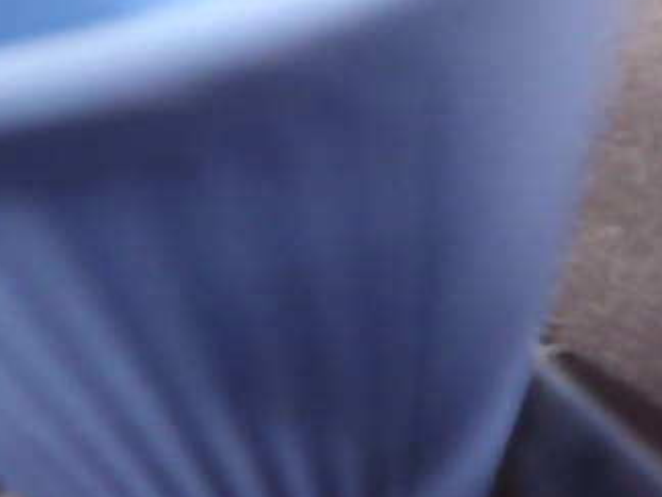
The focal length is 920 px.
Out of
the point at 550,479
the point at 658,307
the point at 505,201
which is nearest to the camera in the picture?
the point at 505,201

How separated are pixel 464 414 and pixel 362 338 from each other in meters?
0.028

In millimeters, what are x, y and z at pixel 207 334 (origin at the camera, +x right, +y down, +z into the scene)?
(-9, 6, 64)

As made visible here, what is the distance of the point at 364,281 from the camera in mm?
67

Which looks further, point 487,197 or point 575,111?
point 575,111

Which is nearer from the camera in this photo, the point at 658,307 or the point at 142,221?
the point at 142,221

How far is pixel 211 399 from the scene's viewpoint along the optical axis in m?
0.071

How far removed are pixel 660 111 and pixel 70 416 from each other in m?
0.143

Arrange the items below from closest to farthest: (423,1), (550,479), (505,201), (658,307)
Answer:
1. (423,1)
2. (505,201)
3. (550,479)
4. (658,307)

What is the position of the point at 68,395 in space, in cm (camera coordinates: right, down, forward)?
(-1.9, 1.1, 6.7)

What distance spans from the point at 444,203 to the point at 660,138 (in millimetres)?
123

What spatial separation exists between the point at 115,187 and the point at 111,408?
0.024 meters

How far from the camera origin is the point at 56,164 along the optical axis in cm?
4.9

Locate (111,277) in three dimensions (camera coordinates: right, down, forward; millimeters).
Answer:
(-14, 2, 57)

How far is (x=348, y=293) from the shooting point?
0.221 feet

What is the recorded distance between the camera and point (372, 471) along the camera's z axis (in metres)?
0.090

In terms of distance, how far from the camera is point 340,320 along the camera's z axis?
0.069m

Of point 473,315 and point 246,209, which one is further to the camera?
point 473,315

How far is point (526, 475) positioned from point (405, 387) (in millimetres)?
50

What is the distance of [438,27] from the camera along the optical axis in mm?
55

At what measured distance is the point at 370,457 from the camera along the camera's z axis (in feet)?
0.287

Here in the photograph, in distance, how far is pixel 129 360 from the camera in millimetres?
65
